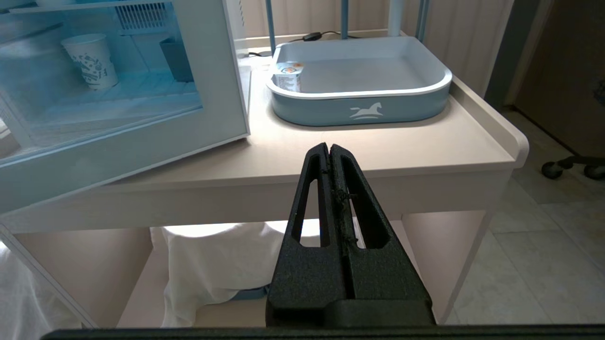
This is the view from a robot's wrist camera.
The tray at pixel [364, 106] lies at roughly 20.3in from the camera.
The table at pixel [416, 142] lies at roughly 18.9in from the camera.
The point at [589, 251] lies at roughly 51.2in from the camera.
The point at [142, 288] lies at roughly 33.8in from the camera.
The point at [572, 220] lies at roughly 55.8in from the camera.
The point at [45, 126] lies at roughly 19.4in from the camera.
